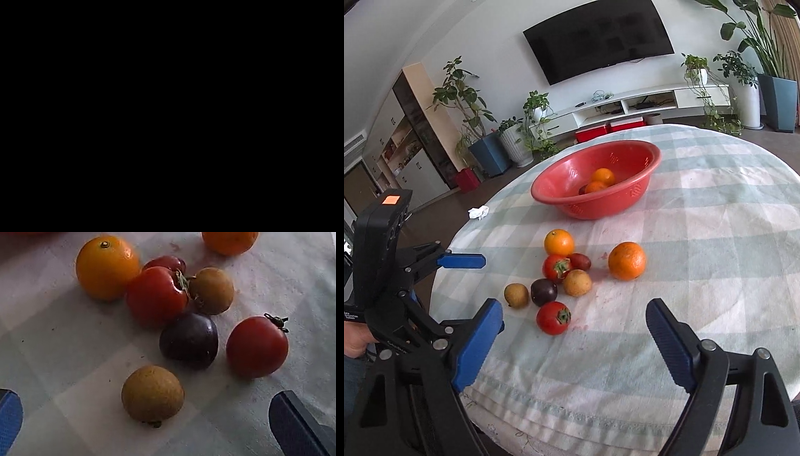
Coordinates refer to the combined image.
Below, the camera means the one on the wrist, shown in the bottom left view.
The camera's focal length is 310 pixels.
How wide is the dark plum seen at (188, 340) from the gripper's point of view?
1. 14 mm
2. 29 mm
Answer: 2
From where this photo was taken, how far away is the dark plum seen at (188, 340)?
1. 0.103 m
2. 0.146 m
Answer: 2
